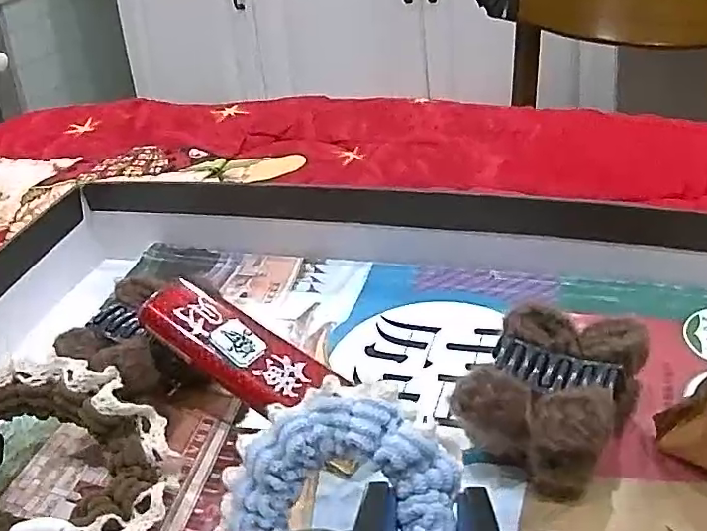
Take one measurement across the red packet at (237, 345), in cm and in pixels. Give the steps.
Real span ≈ 2.3 cm
Opposite edges: (214, 382), (254, 320)
Span in pixels = sqrt((254 - 214)^2 + (382 - 320)^2) = 74 px
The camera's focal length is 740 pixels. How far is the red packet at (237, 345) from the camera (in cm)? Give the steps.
Depth = focal length * real span / span in pixels = 740 * 2.3 / 74 = 23.0 cm
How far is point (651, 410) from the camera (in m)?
0.219
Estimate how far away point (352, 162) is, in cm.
40.4
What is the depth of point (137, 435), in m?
0.203
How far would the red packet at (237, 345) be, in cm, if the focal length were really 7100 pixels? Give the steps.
Depth = focal length * real span / span in pixels = 7100 * 2.3 / 74 = 220.7 cm
